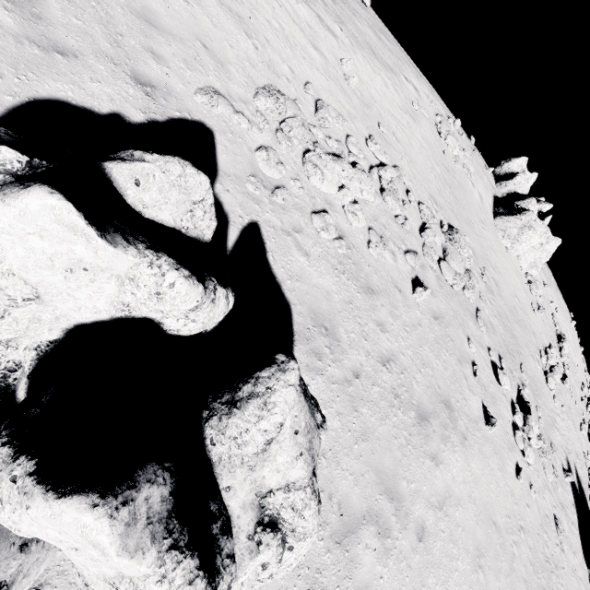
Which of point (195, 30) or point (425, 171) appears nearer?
point (195, 30)

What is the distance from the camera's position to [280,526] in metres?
3.22

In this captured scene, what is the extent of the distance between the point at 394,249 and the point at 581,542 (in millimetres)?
18458

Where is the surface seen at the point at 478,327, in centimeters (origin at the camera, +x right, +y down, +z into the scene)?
(889, 158, 1426)

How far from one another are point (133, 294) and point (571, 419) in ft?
98.5

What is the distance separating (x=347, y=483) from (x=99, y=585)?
4704 millimetres

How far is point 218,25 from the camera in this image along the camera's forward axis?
916 centimetres

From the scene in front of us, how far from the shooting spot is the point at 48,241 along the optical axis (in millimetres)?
2508

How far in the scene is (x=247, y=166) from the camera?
7727mm

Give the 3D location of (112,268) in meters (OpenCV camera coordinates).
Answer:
(-1.79, -0.26, 2.88)

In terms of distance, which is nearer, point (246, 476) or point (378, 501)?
point (246, 476)

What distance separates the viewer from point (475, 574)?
8.25 m

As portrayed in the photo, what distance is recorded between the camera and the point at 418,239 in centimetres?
1288

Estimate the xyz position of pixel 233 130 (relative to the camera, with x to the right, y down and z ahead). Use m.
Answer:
(-1.63, -4.39, 7.86)

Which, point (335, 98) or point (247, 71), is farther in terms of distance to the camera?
point (335, 98)

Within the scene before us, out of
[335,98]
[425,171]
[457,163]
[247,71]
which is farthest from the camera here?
[457,163]

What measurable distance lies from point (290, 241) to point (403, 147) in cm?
1135

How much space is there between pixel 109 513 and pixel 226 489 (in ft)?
5.08

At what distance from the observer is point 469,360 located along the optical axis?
1245 cm

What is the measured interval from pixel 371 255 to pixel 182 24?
28.2 ft

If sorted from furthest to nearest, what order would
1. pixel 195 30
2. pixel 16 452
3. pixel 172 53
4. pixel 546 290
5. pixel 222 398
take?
pixel 546 290 > pixel 195 30 > pixel 172 53 > pixel 222 398 > pixel 16 452

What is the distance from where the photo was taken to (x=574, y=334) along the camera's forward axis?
36312 millimetres

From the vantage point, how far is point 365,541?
6176 mm
